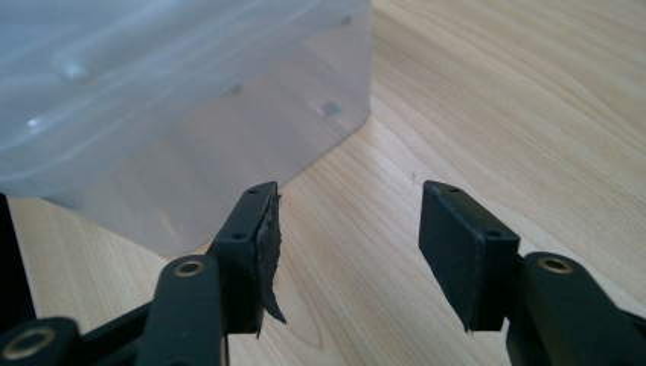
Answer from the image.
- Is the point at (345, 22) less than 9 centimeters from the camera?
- no
